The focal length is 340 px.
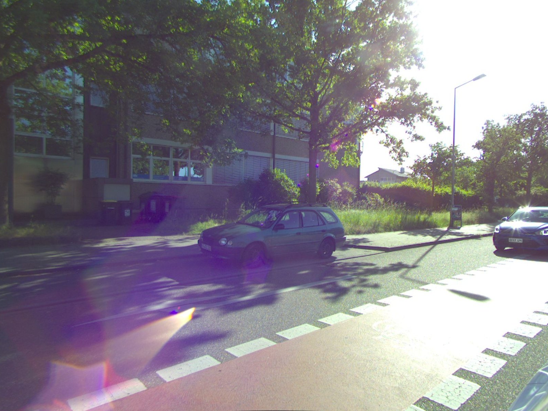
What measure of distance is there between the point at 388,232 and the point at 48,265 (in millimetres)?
12636

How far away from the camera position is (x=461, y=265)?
26.9ft

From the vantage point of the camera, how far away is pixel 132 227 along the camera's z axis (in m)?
13.5

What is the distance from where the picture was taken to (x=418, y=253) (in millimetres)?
10274

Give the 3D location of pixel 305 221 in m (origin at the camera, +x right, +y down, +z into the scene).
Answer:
(0.91, 0.46, 9.83)

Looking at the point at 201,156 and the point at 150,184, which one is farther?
the point at 150,184

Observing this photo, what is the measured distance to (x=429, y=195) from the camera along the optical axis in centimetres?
2813

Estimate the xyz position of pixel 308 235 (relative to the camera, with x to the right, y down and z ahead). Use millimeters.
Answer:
(892, 731, 8763)

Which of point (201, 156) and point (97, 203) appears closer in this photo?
point (201, 156)

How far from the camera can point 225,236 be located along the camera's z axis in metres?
7.72

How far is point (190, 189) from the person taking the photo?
21.2 m

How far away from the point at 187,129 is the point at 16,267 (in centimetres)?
584

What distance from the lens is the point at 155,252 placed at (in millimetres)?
8779

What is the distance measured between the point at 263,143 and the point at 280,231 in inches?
678

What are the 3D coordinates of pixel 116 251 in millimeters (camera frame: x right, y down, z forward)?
(-3901, 1105, 8464)

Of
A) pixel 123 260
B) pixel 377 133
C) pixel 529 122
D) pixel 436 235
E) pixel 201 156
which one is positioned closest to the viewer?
pixel 123 260

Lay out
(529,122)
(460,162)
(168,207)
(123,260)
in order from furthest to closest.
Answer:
(529,122)
(460,162)
(168,207)
(123,260)

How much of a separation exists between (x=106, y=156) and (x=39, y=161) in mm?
3253

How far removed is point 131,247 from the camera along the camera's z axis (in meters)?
9.16

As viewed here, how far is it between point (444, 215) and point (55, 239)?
21.3 m

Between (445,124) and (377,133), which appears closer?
(445,124)

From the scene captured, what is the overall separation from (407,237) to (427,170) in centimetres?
1181

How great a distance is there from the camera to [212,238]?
785cm
